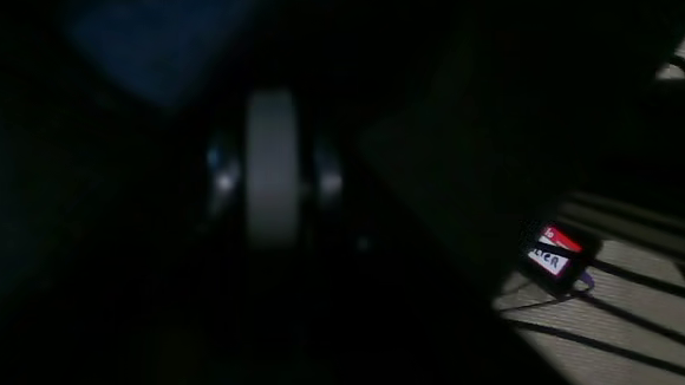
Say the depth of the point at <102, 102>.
About 11.6 centimeters from the camera.

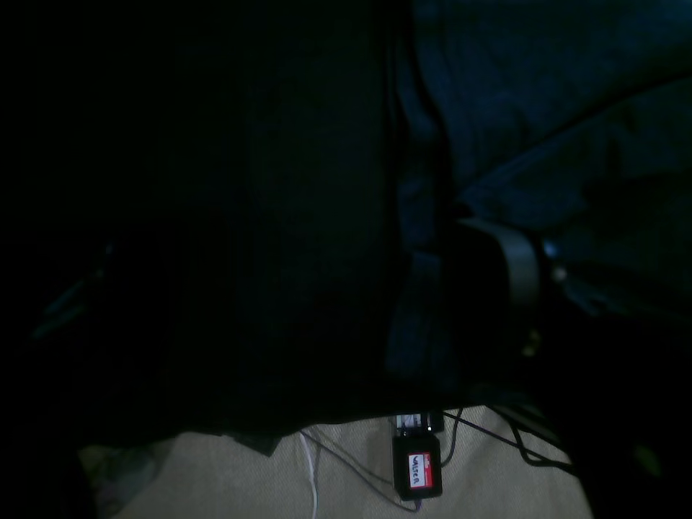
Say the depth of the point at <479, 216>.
About 16.2 centimeters from the camera.

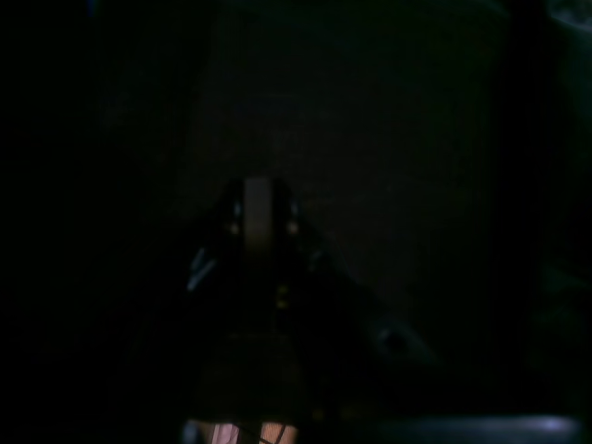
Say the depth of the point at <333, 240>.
About 16.2 centimeters from the camera.

